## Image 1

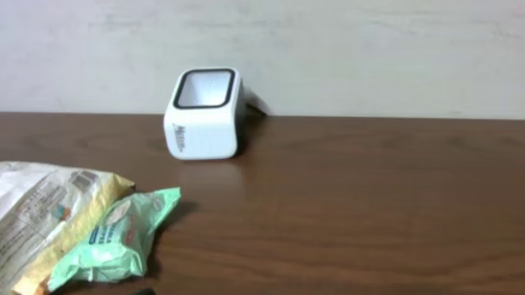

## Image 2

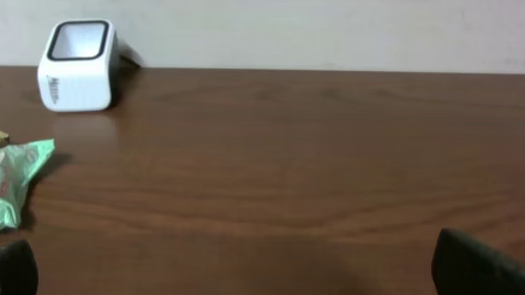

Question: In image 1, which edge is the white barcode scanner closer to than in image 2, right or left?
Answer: right

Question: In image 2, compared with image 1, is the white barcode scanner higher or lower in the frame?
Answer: higher

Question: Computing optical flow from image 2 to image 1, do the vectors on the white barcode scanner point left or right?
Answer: right

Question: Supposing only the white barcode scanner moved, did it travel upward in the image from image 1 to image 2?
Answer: yes

